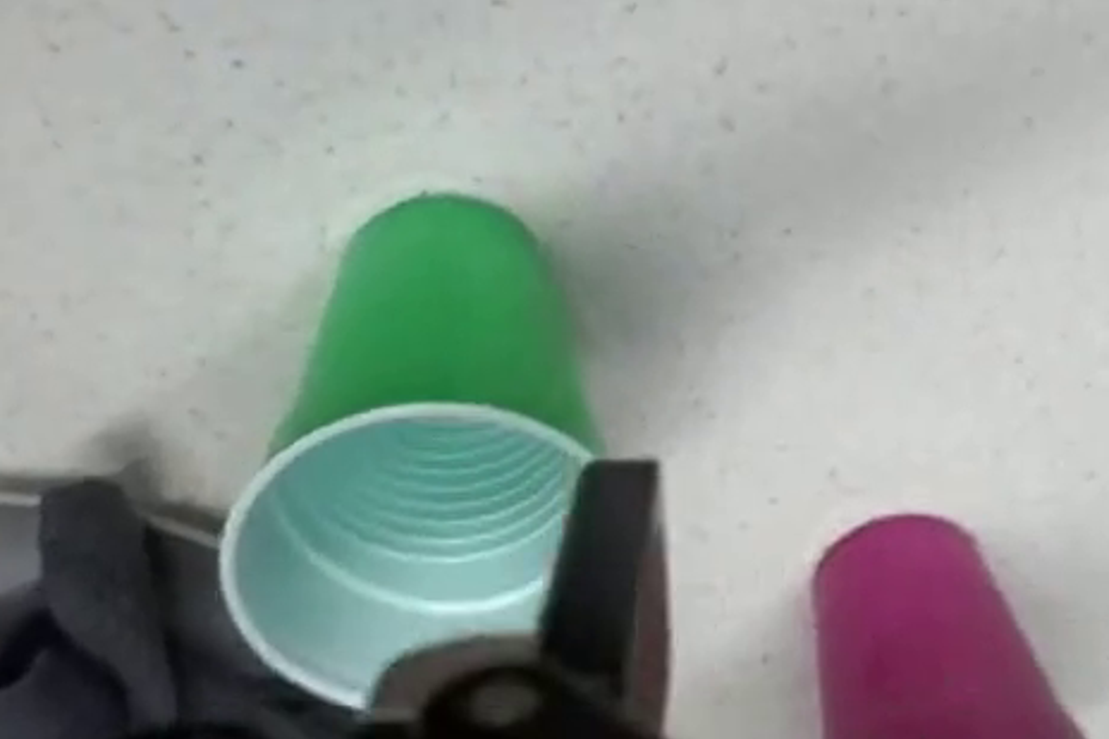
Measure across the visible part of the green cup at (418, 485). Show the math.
Real span: about 13.1 cm
Opposite edges: (326, 696), (530, 232)
Span in pixels = sqrt((530 - 326)^2 + (696 - 232)^2) = 507 px
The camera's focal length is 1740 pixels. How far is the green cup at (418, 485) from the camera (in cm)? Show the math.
Distance from the camera = focal length * real span / span in pixels = 1740 * 13.1 / 507 = 45.0 cm
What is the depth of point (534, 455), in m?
0.46
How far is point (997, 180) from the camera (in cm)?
49.3
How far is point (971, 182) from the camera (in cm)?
49.2
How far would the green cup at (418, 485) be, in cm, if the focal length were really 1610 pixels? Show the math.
Distance from the camera = focal length * real span / span in pixels = 1610 * 13.1 / 507 = 41.6 cm
